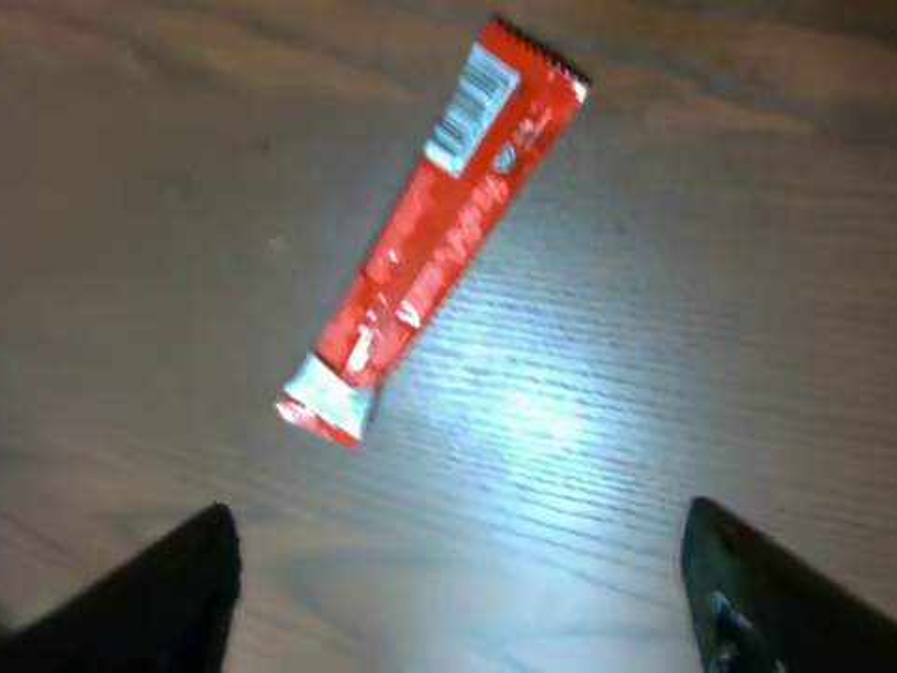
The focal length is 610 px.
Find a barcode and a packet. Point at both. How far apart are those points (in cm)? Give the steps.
Barcode: pixel (471, 88), depth ≈ 17.1 cm
Packet: pixel (427, 253), depth ≈ 19.1 cm
Offset across the image ≈ 4.6 cm
Depth offset = 19.1 - 17.1 = 2.0 cm
Total distance = sqrt(offset across the image^2 + depth offset^2) = sqrt(4.6^2 + 2.0^2) = 5.0 cm
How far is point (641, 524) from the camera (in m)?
0.22
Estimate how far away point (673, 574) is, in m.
0.23
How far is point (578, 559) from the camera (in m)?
0.23
